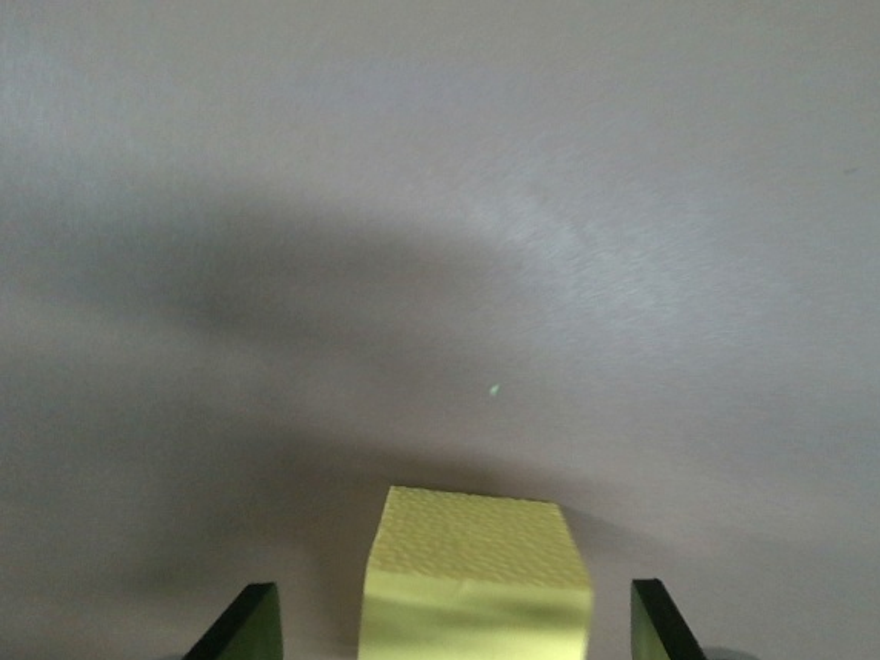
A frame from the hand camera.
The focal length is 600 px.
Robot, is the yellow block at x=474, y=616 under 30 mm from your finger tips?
Yes
